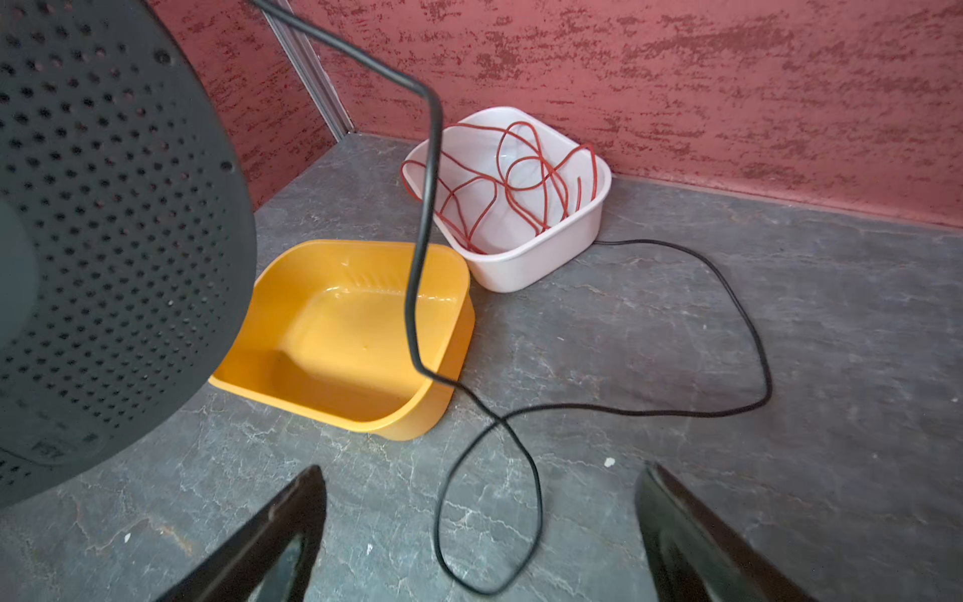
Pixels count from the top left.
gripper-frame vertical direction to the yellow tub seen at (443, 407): down
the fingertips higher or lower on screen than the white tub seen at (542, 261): lower
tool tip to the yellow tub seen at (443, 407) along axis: 144 millimetres
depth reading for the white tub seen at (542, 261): 312 millimetres
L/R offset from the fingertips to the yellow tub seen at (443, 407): 24 millimetres left
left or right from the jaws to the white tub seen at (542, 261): right
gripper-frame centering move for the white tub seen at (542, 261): 65 millimetres right, then 29 millimetres down
